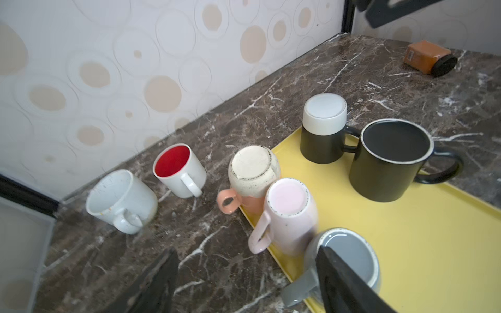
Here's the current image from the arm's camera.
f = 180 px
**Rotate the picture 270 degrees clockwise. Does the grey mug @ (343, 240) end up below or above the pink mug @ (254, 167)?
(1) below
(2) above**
2

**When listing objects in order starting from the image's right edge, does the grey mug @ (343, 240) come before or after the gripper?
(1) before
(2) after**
1

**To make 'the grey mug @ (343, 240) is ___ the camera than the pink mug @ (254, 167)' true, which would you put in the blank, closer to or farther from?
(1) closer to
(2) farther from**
1

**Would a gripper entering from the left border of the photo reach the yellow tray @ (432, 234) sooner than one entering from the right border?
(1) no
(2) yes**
1

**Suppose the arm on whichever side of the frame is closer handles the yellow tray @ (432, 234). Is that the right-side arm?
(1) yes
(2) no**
1

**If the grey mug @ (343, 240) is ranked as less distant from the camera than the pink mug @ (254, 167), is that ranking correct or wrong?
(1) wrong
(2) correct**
2

